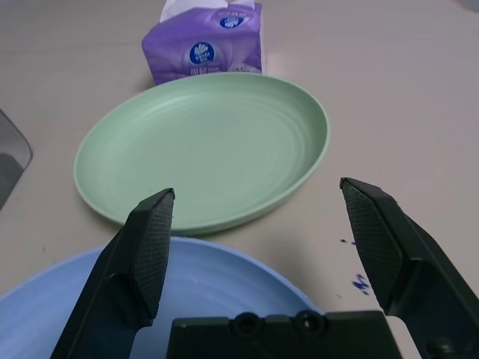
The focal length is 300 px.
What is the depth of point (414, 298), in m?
0.078
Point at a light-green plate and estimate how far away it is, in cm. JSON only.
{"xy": [203, 146], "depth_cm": 23.4}
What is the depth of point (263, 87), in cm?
26.8
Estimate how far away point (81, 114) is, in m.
0.290
